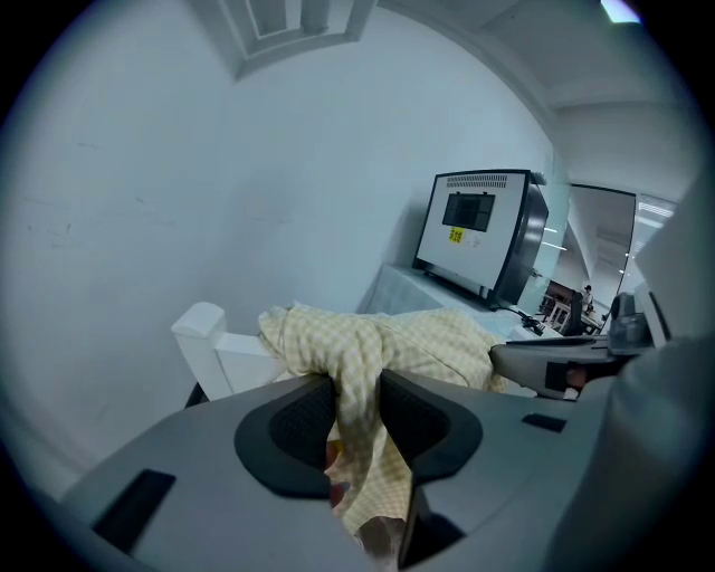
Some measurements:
**In this photo, does the surface at x=322, y=229 lie less than 0.3 metres from the point the shot was taken from?**
No

**Give me the range from the camera to the surface at x=426, y=186.**
About 0.794 metres

**What is the distance between the surface at x=264, y=242 and the surface at x=408, y=181, measured point to point?**
About 0.782 metres

